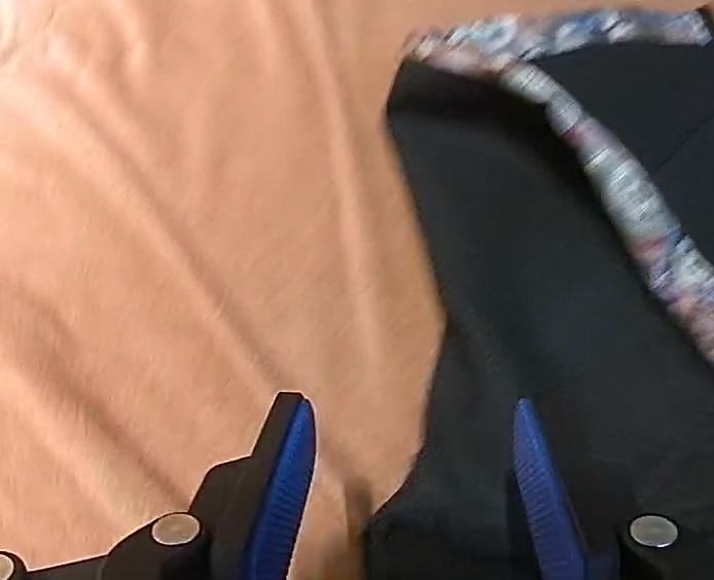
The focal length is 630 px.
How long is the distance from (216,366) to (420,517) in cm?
7.6

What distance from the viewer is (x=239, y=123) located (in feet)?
0.75

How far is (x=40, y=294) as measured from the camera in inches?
7.66

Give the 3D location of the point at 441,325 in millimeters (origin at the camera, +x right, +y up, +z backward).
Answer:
(28, -12, -206)

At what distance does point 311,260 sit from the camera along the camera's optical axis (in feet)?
0.69

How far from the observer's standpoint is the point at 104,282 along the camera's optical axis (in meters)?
0.20

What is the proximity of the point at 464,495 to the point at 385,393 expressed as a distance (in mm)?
40

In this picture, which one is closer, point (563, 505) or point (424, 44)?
point (563, 505)

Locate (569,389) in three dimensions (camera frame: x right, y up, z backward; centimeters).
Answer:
(6.7, -3.2, -19.3)

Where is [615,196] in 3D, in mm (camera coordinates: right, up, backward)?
(94, 33, -216)

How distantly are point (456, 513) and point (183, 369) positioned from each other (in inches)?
3.62

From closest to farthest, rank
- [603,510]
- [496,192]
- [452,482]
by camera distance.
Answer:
1. [603,510]
2. [452,482]
3. [496,192]

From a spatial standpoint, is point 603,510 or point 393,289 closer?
point 603,510

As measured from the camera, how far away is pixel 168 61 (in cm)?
23.9

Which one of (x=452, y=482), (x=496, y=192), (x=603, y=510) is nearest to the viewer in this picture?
(x=603, y=510)

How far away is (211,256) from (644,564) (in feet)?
0.55

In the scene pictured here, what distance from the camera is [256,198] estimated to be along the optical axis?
0.22 meters

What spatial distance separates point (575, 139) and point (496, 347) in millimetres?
87

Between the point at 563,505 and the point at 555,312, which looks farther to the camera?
the point at 555,312

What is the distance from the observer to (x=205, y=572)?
0.08 metres

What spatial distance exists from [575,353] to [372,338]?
66 mm

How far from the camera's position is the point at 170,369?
19.0 cm

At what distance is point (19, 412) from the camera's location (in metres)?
0.18
